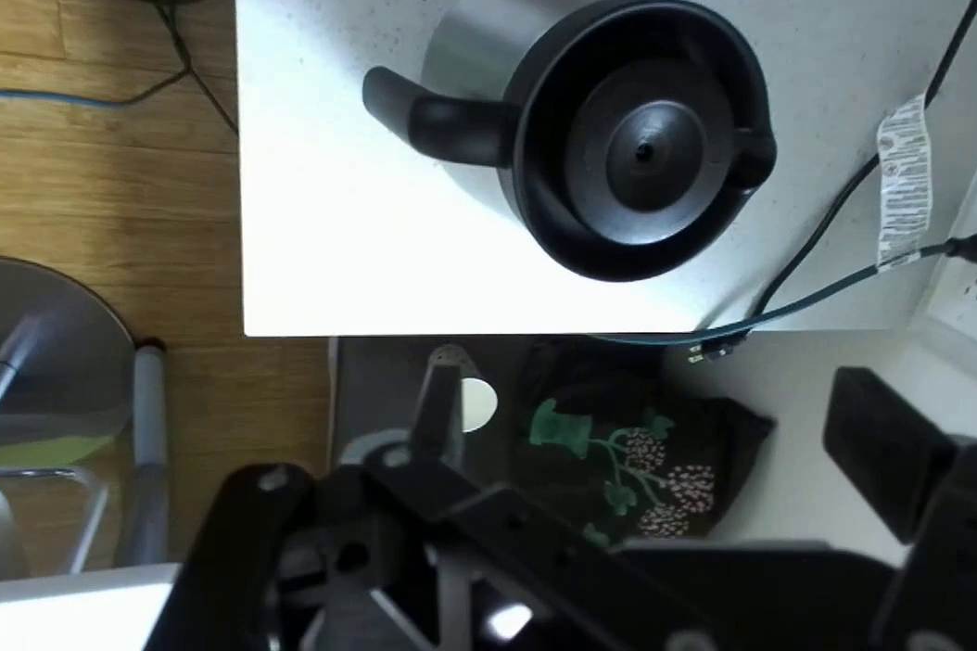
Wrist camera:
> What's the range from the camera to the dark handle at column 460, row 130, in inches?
The dark handle at column 460, row 130 sits about 11.7 in away.
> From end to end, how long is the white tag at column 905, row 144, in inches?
Approximately 4.8 in.
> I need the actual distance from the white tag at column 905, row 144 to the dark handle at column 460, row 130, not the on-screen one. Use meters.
Straight line: 0.420 m.
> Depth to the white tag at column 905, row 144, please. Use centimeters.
54.4 cm from the camera.
